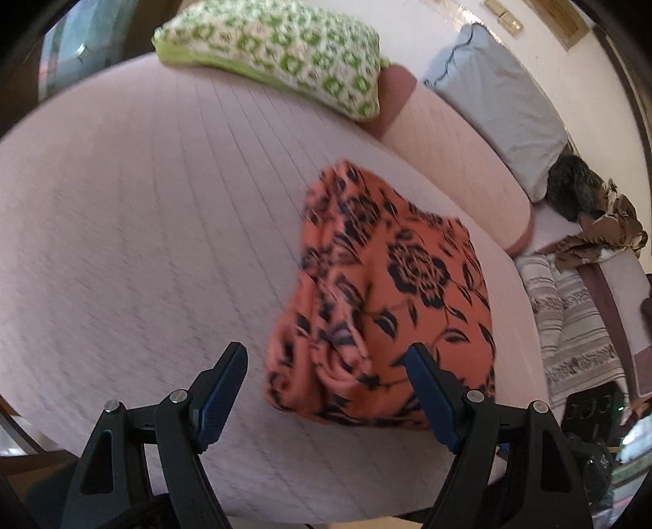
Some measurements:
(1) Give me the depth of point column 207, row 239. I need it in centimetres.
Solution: about 18.1 cm
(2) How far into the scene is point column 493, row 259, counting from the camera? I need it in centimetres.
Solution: about 62.1 cm
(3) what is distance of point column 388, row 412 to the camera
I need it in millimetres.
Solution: about 140 mm
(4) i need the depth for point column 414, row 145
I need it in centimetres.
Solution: about 58.0 cm
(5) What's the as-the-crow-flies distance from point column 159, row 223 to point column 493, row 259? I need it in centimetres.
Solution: about 77.5 cm
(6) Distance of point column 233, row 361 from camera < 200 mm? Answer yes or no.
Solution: yes
